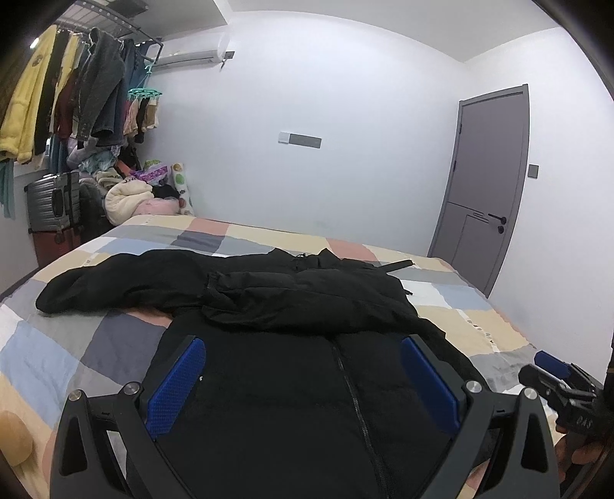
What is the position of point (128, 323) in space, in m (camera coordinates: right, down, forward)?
(-0.351, 0.109, 0.369)

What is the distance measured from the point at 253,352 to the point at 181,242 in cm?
62.4

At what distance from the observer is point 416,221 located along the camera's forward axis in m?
1.96

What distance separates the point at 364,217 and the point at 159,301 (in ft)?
5.96

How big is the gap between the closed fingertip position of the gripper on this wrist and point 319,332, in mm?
292

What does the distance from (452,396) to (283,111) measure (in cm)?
202.6

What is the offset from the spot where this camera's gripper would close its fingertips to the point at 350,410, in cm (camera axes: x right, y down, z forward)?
(6.0, 14.6, 13.0)

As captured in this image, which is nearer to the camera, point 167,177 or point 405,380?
point 405,380

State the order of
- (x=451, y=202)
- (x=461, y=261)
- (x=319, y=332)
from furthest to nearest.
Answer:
(x=451, y=202) > (x=461, y=261) > (x=319, y=332)

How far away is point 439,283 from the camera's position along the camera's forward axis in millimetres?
846

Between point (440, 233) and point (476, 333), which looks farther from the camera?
point (440, 233)

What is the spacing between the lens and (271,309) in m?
0.40

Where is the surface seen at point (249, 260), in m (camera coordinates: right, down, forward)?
(-0.147, -0.022, 0.628)

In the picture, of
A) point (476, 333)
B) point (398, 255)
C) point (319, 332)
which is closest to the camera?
point (319, 332)

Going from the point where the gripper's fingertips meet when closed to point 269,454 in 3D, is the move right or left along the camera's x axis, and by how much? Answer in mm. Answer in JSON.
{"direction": "left", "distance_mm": 35}

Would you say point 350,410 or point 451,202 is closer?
point 350,410

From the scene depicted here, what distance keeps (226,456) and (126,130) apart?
197.1 cm

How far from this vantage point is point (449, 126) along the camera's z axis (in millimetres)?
1573

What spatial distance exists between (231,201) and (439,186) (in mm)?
1881

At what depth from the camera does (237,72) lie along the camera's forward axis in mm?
1419

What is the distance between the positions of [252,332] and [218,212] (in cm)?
178.3

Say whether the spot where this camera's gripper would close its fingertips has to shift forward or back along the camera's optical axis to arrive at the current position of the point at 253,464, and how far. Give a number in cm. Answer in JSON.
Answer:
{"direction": "forward", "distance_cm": 4.4}

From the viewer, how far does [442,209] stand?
189.2 centimetres

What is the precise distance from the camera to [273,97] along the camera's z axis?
153.7cm

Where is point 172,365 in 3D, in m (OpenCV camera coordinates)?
(-0.055, 0.040, 0.082)

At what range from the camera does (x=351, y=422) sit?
24.2 centimetres

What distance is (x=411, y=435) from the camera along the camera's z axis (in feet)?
0.71
